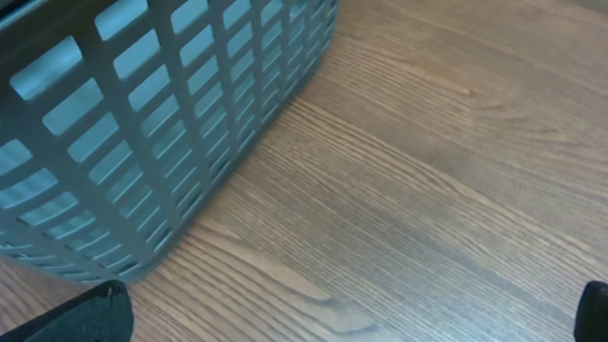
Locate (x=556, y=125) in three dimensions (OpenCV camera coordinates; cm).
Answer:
(28.0, -5.0, 43.9)

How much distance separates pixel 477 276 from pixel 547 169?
146 millimetres

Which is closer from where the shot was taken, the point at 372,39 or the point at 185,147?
the point at 185,147

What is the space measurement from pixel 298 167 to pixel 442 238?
152 mm

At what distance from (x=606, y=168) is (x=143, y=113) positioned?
1.437 feet

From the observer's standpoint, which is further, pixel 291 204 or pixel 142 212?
pixel 291 204

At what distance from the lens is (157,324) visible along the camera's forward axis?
0.343m

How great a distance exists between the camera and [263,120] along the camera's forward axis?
1.272 ft

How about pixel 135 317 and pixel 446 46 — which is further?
pixel 446 46

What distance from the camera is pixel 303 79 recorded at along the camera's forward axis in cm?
43.8

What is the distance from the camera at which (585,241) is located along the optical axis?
0.368 m

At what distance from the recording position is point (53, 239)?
0.237 metres

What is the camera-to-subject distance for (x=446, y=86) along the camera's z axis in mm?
471

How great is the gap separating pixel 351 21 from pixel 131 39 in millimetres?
387

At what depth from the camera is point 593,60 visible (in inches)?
19.48

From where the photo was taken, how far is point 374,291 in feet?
1.148

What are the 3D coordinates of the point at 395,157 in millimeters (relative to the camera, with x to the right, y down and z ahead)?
(93, -13, 419)

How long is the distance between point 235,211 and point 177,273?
0.232 feet

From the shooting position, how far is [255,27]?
0.279 m

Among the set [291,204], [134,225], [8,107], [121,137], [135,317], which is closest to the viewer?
[8,107]

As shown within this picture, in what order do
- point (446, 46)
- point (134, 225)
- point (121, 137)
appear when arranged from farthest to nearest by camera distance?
point (446, 46) > point (134, 225) > point (121, 137)

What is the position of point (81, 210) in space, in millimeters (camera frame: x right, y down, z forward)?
(-116, 20, 234)
